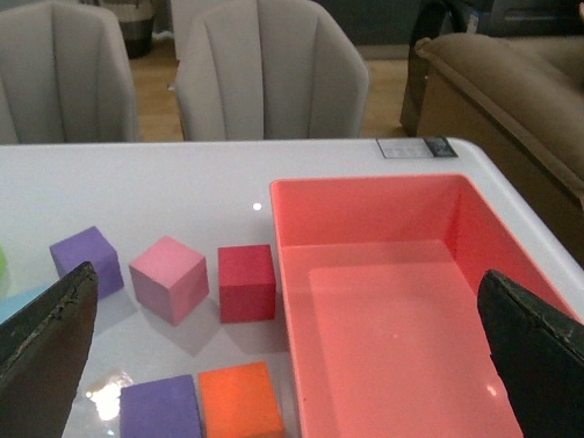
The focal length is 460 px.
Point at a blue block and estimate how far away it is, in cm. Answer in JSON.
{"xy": [160, 418], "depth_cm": 35.9}
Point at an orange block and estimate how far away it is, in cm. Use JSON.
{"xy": [243, 417], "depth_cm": 36.7}
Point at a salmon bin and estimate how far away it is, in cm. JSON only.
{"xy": [384, 256], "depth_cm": 60.0}
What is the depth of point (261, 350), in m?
0.493
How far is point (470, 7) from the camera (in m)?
1.812
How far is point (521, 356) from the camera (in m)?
0.085
